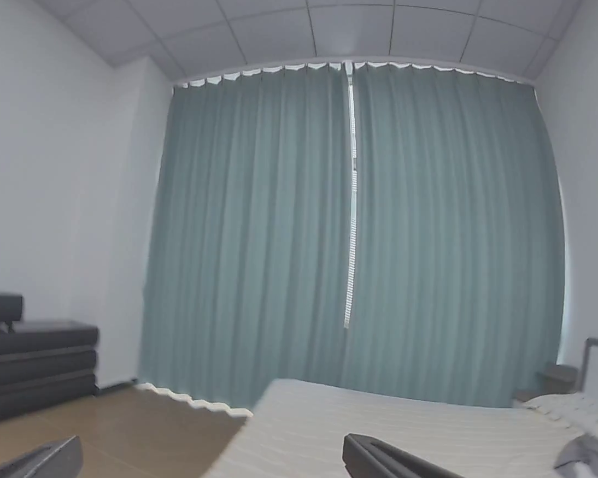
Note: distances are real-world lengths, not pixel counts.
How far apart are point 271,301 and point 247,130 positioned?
143.0cm

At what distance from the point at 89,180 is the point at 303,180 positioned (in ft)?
5.645

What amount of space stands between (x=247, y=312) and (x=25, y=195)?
1.827 meters

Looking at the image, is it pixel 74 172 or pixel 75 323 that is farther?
pixel 74 172

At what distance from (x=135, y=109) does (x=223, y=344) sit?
6.794 feet

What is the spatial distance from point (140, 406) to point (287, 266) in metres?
1.512

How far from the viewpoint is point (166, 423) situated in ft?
4.736

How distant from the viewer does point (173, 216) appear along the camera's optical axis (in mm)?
2279

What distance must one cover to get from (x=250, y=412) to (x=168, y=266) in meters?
1.362

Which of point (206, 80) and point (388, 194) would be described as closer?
point (388, 194)

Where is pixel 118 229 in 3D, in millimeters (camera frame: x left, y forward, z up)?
(1336, 1872, 125)

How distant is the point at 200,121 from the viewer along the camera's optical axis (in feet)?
8.109

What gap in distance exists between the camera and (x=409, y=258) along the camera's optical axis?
199.8 centimetres

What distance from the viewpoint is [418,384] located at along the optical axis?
5.850ft

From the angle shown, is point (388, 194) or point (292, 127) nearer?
point (388, 194)

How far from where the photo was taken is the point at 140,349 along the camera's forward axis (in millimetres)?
2035

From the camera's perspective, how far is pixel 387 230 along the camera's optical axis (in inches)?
80.89

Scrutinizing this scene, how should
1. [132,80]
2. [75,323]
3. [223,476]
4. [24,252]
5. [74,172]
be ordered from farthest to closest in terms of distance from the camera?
[132,80] > [74,172] > [75,323] > [24,252] > [223,476]

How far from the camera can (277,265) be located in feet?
6.888

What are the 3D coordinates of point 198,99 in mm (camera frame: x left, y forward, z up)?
(872, 2539, 1368)

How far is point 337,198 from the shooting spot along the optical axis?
2.156 meters

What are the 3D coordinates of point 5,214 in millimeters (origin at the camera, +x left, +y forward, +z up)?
(1802, 1202, 276)

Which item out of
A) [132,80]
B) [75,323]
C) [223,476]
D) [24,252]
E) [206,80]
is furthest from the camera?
[206,80]
